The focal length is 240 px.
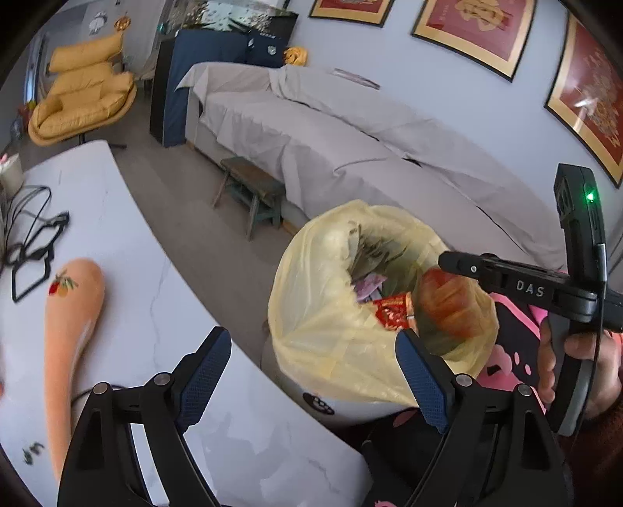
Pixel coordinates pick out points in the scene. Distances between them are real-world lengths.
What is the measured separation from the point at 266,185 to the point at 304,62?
1.37 m

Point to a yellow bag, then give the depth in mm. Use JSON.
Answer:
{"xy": [330, 343], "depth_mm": 155}

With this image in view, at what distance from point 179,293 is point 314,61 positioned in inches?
76.98

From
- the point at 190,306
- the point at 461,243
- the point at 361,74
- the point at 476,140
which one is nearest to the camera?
the point at 190,306

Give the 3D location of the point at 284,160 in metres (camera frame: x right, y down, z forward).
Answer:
(-0.105, -0.396, 0.855)

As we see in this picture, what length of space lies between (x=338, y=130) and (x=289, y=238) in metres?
0.58

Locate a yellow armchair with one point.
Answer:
(82,93)

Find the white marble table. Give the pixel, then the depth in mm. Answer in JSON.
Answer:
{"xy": [164, 312], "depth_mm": 253}

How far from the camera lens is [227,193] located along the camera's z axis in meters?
1.13

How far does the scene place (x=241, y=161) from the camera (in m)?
0.95

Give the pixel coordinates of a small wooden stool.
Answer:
(248, 191)

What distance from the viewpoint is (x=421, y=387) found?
0.08 metres

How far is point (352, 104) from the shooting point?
115.8cm

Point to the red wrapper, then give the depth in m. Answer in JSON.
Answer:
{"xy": [447, 304], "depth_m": 0.255}

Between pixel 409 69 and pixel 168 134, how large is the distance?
1.66m

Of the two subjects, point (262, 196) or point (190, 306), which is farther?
point (262, 196)

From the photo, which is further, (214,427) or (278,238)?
(278,238)

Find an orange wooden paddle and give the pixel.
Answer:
(66, 335)

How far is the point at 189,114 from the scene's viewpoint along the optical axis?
1201mm

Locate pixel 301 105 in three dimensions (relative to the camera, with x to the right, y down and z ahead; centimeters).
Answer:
(-6.2, -95.6, 122.4)

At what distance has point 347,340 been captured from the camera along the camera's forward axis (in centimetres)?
16.0

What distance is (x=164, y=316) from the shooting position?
0.25 m

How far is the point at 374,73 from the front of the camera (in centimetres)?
117.8
